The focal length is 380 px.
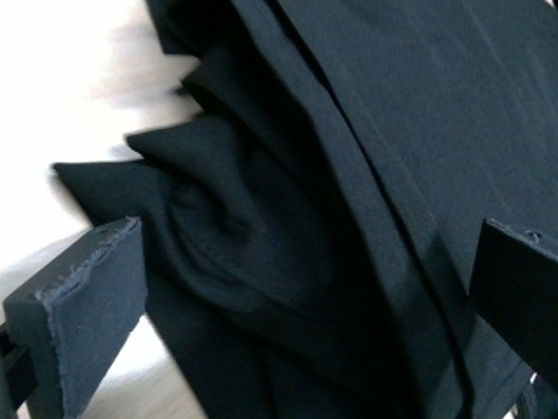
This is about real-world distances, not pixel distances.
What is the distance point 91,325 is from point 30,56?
85 mm

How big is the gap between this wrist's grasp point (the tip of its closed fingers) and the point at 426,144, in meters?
0.047

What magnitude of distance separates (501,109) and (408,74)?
63 mm

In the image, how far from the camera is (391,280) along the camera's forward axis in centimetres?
8.7

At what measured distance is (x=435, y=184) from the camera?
0.114m

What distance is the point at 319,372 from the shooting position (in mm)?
96

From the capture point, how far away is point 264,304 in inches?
3.70

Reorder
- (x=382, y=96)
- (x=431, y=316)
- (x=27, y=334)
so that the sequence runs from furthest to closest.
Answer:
1. (x=382, y=96)
2. (x=431, y=316)
3. (x=27, y=334)

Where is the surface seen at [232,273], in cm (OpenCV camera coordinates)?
(-1.1, 1.6, 9.2)

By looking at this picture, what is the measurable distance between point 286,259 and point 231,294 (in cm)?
1.7

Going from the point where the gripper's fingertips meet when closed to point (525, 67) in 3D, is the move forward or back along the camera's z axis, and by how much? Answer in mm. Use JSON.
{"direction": "forward", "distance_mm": 73}

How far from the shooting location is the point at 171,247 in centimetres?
9.0

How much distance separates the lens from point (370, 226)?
0.286 ft

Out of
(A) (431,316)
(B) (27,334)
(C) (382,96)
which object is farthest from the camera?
(C) (382,96)

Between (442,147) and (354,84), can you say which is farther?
(442,147)

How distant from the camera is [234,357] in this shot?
9.5 cm

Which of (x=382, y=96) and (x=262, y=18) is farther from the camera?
(x=382, y=96)

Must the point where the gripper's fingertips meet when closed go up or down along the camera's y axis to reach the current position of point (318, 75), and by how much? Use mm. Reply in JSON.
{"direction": "up", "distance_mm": 40}

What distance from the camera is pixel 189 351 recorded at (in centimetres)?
10.0

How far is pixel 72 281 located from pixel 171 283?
33mm

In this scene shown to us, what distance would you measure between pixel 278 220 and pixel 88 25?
0.089 metres

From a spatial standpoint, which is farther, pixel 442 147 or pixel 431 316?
pixel 442 147

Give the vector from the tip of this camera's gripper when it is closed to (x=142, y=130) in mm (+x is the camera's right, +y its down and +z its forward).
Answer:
(-52, -32, 5)

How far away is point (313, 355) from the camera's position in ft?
0.311

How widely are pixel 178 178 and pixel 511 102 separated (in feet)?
0.509

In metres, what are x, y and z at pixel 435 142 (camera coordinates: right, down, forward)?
(0.051, -0.022, 0.123)

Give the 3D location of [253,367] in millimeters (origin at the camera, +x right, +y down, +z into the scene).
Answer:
(-7, 41, 97)
